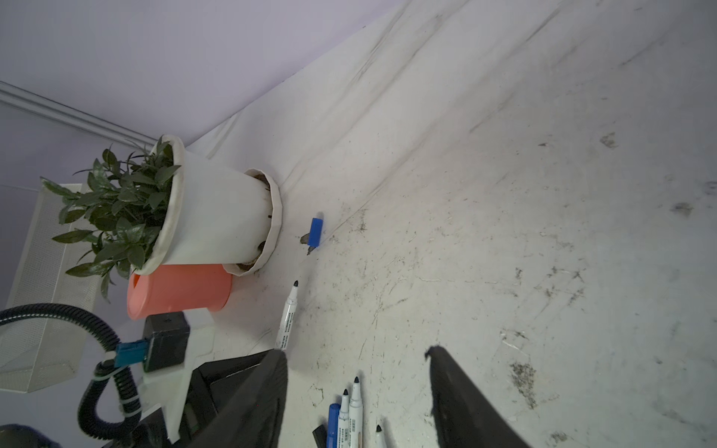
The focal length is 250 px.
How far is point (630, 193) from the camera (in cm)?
16.6
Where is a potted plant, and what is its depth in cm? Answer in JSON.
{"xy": [173, 209], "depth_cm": 26.6}
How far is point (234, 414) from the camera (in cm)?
6.5
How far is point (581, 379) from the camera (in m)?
0.165
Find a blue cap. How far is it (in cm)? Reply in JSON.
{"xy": [334, 408], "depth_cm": 26.2}
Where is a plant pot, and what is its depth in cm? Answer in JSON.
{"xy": [217, 220], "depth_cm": 31.5}
